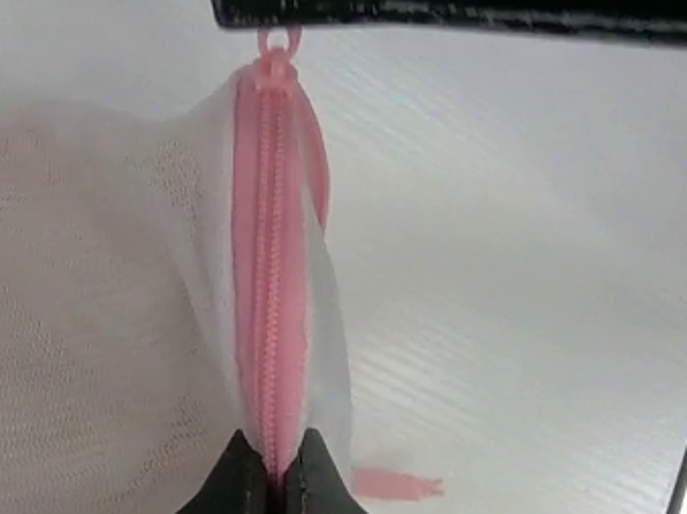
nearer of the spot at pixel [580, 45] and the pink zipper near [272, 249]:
pink zipper near [272, 249]
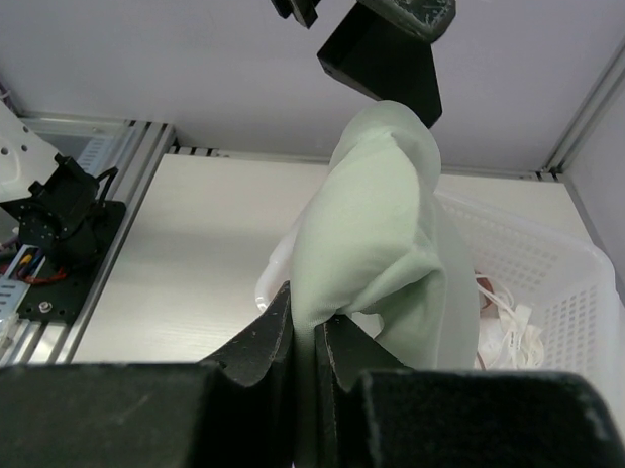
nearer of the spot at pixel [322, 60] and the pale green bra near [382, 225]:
pale green bra near [382, 225]
